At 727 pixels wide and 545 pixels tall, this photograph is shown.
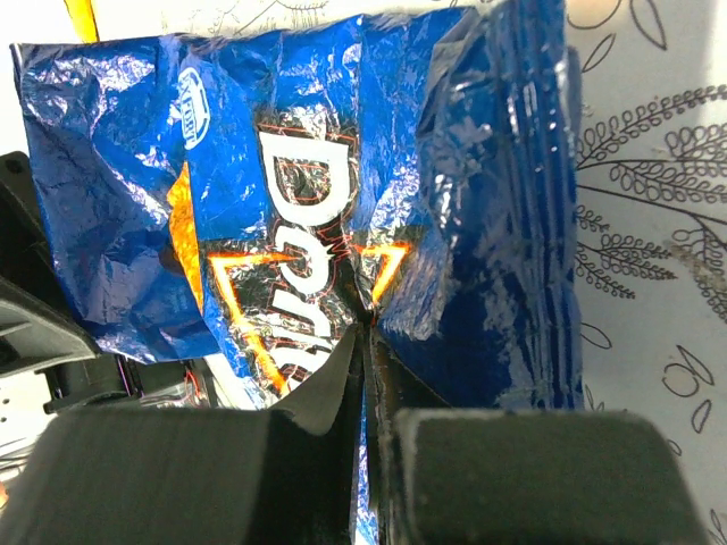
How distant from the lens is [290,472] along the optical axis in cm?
3.6

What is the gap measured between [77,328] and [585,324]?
8.62 inches

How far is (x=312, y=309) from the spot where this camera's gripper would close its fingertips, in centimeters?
2.0

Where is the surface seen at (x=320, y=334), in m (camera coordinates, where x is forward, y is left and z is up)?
(0.154, 0.016, -0.020)

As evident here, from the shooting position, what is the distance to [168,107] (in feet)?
0.581

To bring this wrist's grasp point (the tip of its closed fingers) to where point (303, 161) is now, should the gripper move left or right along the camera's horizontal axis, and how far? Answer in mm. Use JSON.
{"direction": "left", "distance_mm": 18}

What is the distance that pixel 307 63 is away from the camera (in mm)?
122

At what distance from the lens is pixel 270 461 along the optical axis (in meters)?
0.032

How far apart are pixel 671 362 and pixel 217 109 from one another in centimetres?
14.7

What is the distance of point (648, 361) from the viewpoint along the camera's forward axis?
8.1cm

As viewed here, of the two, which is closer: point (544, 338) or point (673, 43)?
point (673, 43)

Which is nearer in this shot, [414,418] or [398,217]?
[414,418]

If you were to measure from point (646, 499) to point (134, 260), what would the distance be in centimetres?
23.2

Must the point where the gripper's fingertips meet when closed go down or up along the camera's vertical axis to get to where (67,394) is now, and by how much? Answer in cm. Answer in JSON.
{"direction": "down", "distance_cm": 10.6}

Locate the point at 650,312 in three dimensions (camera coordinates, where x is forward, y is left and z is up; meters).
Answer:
(0.079, -0.051, -0.006)

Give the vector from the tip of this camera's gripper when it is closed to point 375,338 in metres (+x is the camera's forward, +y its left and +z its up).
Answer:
(-0.026, -0.003, 0.002)

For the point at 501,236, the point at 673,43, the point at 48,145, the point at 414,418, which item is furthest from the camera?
the point at 48,145

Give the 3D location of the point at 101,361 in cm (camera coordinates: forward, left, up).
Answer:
(50.1, 30.2, -9.6)

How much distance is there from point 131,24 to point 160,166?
0.839 feet

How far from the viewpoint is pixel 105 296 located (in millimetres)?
219

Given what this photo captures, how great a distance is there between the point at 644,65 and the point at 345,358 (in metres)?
0.082

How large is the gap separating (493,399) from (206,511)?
0.267 feet

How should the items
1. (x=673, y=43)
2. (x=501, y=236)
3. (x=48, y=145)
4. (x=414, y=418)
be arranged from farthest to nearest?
(x=48, y=145) → (x=501, y=236) → (x=673, y=43) → (x=414, y=418)

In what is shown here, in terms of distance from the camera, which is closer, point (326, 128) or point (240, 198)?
point (326, 128)

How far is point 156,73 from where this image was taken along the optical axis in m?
0.176

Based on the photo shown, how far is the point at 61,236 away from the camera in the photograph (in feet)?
0.693

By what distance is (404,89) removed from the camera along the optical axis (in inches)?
3.95
